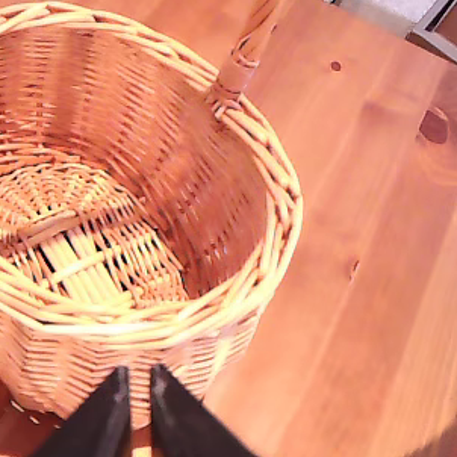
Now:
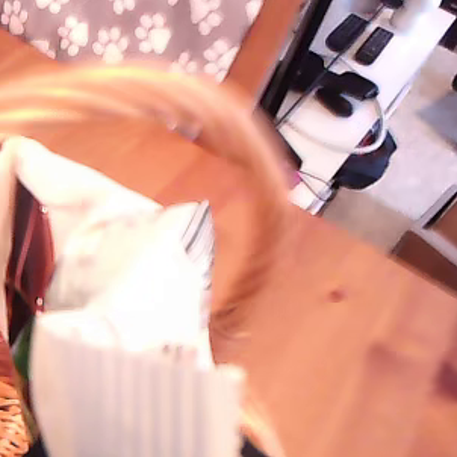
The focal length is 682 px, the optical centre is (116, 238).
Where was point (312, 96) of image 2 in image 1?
out of view
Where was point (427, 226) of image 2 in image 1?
[429, 27]
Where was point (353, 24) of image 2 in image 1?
out of view
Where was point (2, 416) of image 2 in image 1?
[62, 176]
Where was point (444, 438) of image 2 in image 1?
[425, 171]
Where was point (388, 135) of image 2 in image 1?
out of view
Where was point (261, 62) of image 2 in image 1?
out of view
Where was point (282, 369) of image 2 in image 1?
[288, 129]
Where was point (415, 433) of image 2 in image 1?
[400, 169]
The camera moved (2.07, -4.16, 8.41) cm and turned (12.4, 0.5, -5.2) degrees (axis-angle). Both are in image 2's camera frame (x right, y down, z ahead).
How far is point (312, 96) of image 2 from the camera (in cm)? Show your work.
In image 1: out of view, so can't triangulate
Estimated depth ≈ 135.7 cm
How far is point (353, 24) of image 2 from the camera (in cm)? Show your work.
In image 1: out of view, so can't triangulate
Estimated depth ≈ 153.7 cm
